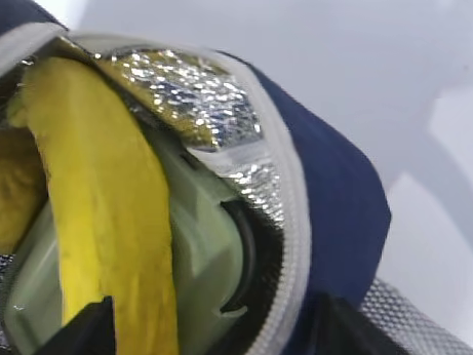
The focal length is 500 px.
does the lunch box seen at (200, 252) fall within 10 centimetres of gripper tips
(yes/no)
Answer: Yes.
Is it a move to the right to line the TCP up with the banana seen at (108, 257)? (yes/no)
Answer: No.
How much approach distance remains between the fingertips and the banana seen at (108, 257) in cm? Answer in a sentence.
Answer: The forward distance from the fingertips along the gripper's pointing direction to the banana seen at (108, 257) is 5.1 centimetres.
